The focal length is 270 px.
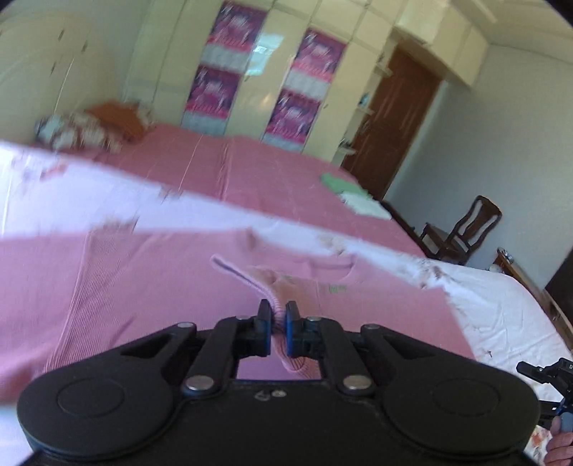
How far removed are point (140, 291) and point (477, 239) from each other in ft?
9.255

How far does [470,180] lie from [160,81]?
323.1 cm

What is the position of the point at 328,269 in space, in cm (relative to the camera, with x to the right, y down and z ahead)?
(7.8, 4.1, 42.1)

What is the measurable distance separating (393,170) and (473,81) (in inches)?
67.97

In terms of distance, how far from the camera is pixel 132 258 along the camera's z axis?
0.957 feet

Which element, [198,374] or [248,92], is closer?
[198,374]

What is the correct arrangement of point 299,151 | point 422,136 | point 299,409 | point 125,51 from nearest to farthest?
point 299,409
point 125,51
point 299,151
point 422,136

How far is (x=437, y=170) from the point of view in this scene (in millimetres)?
2760

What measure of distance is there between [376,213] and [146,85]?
2150mm

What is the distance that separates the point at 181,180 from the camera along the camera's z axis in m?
1.128

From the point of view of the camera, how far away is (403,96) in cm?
264.5

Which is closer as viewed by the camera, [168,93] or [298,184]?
[298,184]

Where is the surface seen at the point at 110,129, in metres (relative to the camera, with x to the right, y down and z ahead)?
(-0.944, -0.639, 1.177)

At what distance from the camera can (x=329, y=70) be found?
203.6cm

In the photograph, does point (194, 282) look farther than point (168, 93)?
No

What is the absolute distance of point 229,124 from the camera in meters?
2.241

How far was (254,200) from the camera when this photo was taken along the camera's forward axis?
3.554 ft

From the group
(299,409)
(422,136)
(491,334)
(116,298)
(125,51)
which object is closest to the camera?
(299,409)

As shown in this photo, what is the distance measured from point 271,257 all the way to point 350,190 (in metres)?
1.368

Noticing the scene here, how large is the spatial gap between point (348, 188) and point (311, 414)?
168.5cm

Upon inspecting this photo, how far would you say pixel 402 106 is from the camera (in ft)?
8.962

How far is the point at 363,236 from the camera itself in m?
1.193

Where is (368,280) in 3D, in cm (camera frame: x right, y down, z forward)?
(15.2, 6.2, 43.5)
